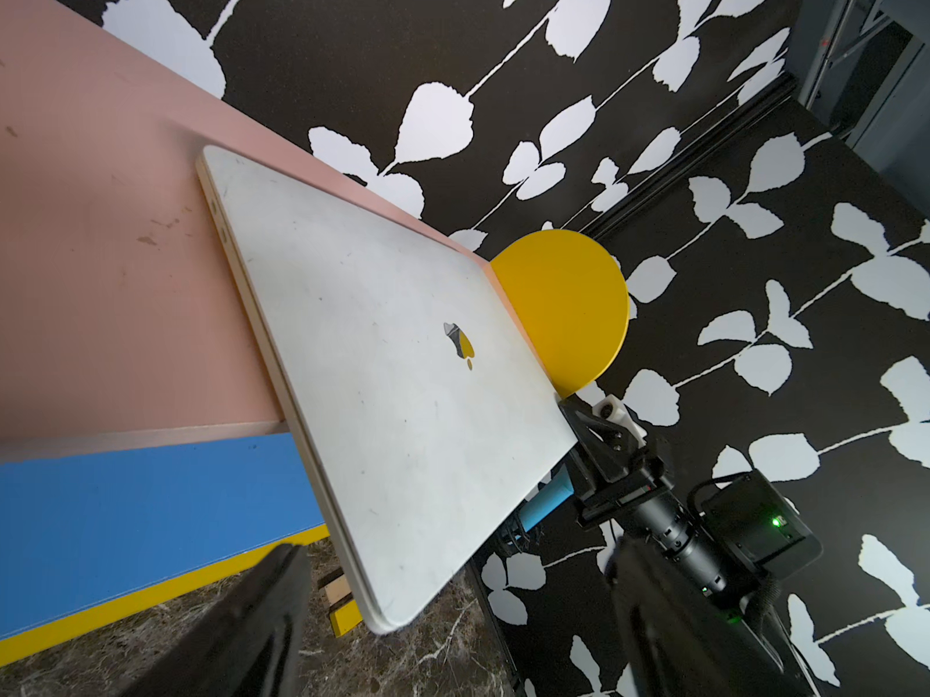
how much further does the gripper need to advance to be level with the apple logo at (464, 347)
About 195 millimeters.
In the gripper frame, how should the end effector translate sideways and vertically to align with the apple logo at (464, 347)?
Right by 3 millimeters, then down by 49 millimeters.
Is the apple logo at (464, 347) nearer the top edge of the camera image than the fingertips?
Yes.
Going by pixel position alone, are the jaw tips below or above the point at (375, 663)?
Above.
